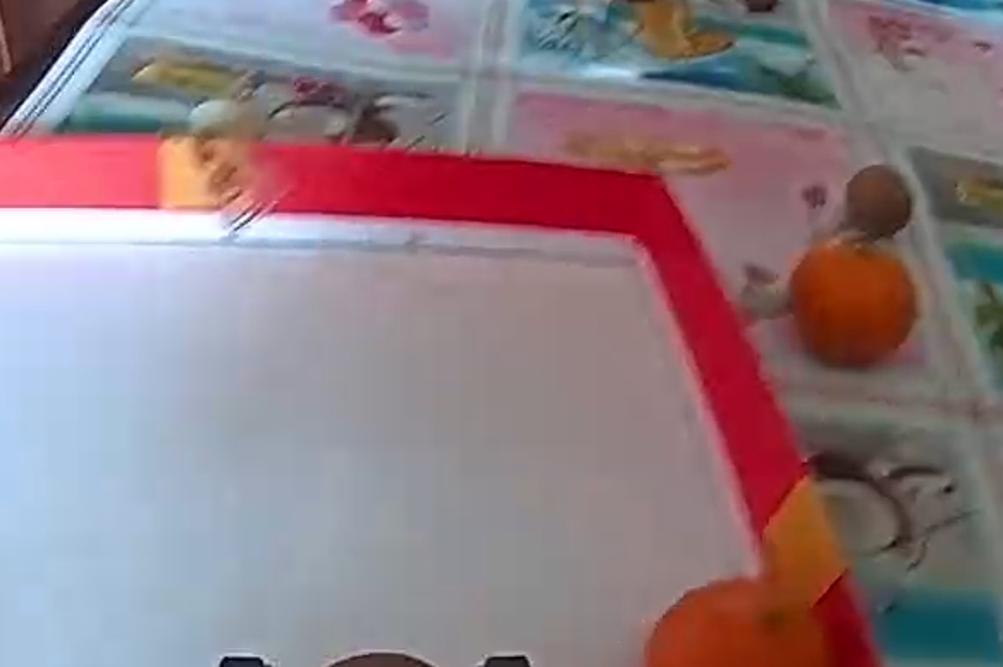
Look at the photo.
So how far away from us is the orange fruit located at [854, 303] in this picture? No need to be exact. 25 centimeters
